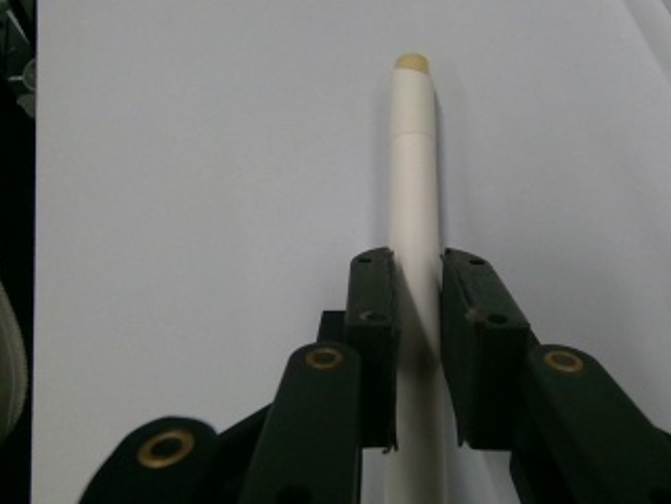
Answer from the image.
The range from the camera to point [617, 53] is 13.1 cm.
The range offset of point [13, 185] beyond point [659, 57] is 13.2 cm.
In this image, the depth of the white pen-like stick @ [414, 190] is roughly 9.4 cm.
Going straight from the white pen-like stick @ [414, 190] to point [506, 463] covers 5.9 cm.
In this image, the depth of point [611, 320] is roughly 10.3 cm.
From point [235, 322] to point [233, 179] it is 4.2 cm.
